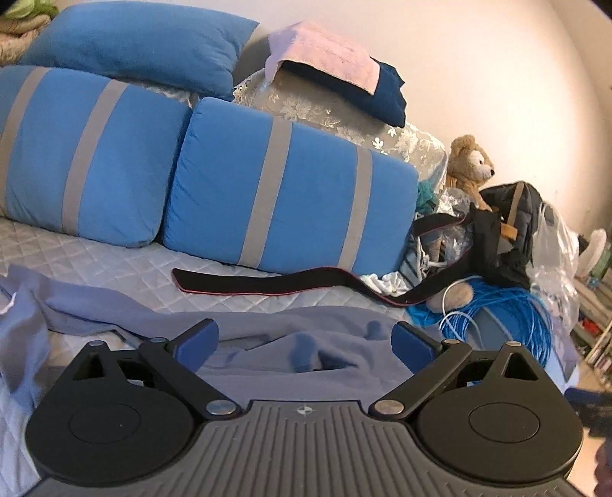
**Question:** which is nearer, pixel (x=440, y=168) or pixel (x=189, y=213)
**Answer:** pixel (x=189, y=213)

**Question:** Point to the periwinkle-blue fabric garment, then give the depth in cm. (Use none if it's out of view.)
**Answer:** (x=267, y=344), 40.8 cm

